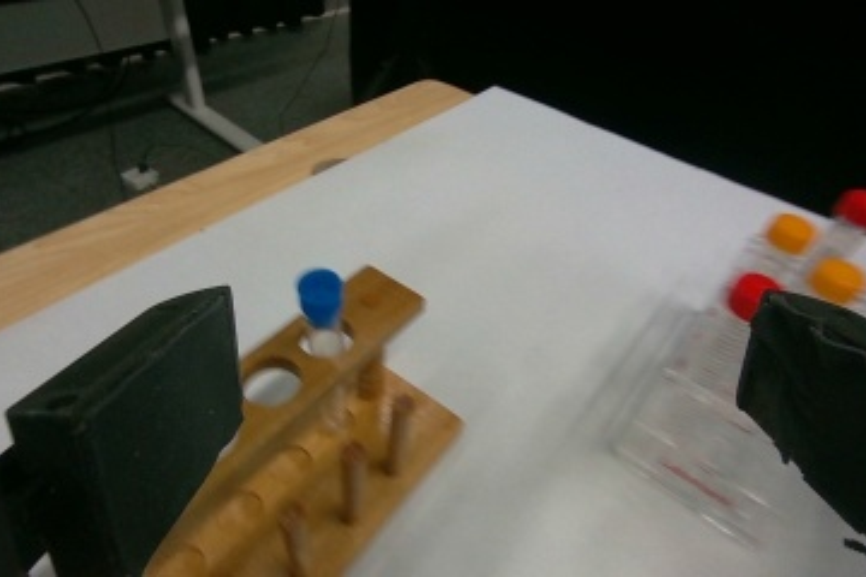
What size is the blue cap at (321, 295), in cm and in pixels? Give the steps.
Actual size ≈ 2.1 cm
Edges: (321, 270), (321, 328)
Size in pixels = 328 - 270 = 58 px
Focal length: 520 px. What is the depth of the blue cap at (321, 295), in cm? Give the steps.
Depth = focal length · actual size / size in pixels = 520 · 2.1 / 58 = 18.8 cm
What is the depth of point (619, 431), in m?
0.299
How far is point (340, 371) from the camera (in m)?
0.205
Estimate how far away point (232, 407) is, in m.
0.084
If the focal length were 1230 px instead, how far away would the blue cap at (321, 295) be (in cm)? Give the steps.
Depth = focal length · actual size / size in pixels = 1230 · 2.1 / 58 = 44.5 cm
